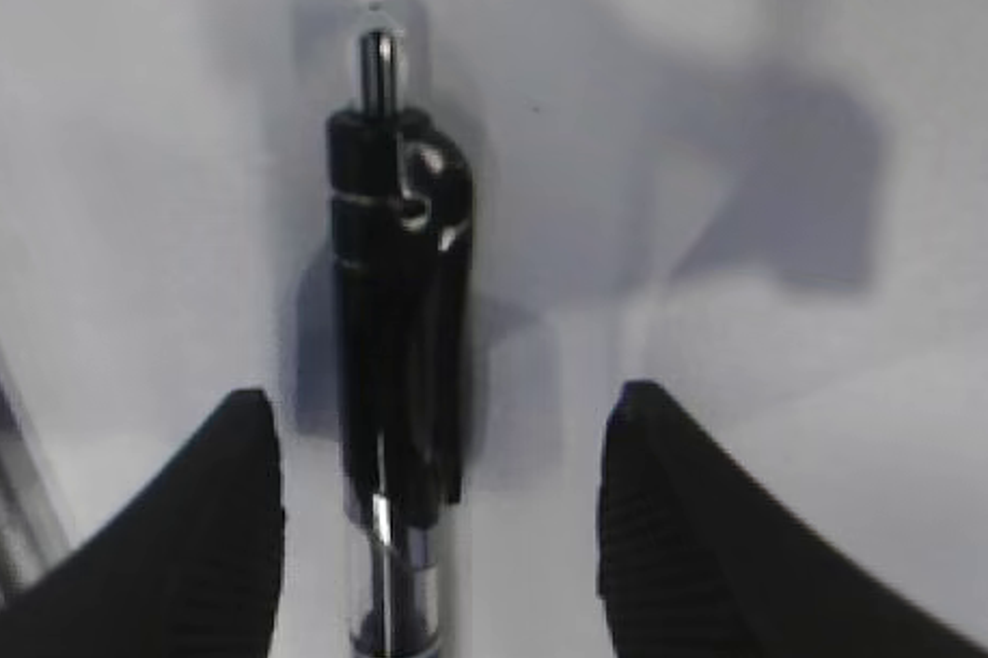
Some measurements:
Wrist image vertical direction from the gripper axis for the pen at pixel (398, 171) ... Up
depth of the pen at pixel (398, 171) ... 4 in
